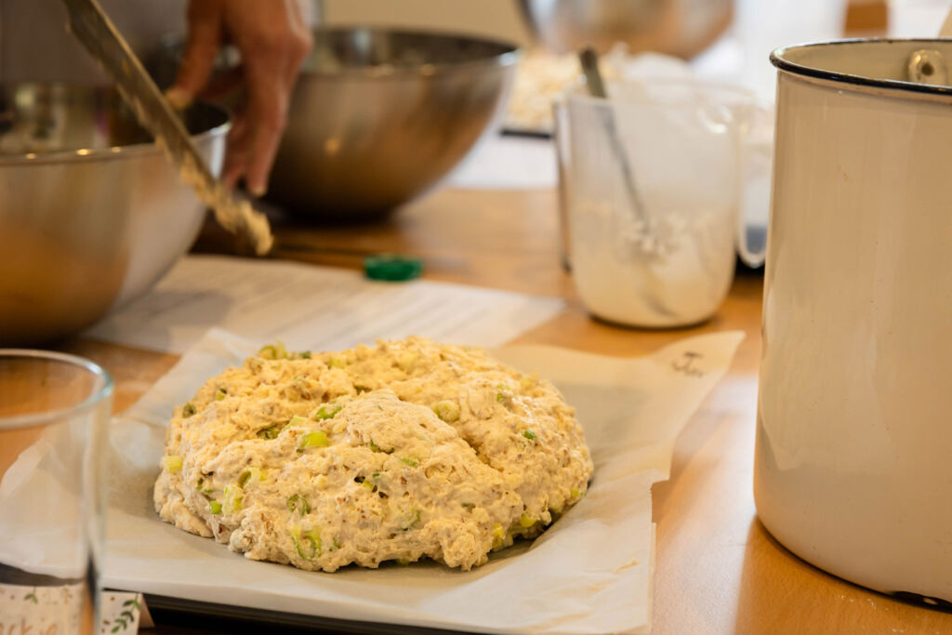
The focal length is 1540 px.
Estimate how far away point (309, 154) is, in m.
1.190
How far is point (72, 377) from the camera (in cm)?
66.9
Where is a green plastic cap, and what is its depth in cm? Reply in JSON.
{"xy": [392, 268], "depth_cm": 113.6}
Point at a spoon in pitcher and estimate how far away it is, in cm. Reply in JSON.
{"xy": [630, 188], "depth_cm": 101.1}
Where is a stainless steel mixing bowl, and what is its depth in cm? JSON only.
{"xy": [385, 119], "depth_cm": 118.1}
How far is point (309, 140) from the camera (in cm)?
118.2
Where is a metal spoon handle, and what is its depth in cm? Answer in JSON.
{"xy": [613, 132], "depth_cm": 100.5}
